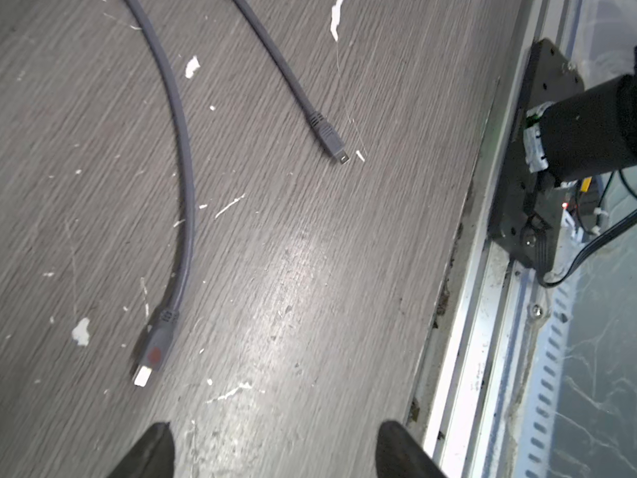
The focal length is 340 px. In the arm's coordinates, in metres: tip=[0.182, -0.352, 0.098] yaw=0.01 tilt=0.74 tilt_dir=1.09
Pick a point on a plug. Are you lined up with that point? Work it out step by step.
Plug: pixel (162, 329)
Going straight down, the gripper lands at: (202, 386)
Error right in the image ≈ -0.022 m
Error up in the image ≈ 0.027 m
Image right, in the arm's axes = (cos(yaw), sin(yaw)) = (cos(0.01), sin(0.01)) = (1.000, 0.010)
Image up, in the arm's axes = (-sin(yaw), cos(yaw)) = (-0.010, 1.000)
Move = error right × image right + error up × image up = -0.022 × (1.000, 0.010) + 0.027 × (-0.010, 1.000) = (-0.022, 0.027) m
Goal = tip + move = (0.182, -0.352) + (-0.022, 0.027) = (0.160, -0.325) m
Distance to move = √((-0.022)² + 0.027²) = 0.035 m
Lined up (within 0.02 m)? 0.035 ≥ 0.02, so no
